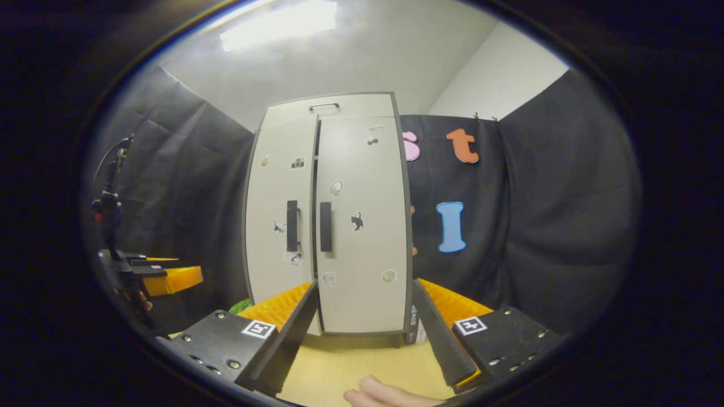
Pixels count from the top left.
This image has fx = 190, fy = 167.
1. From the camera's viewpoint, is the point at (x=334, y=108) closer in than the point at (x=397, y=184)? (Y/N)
N.
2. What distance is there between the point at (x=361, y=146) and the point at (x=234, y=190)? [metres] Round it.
About 0.98 m.
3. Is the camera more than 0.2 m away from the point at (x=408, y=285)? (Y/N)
Y.
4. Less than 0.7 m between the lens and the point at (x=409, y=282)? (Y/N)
Y.
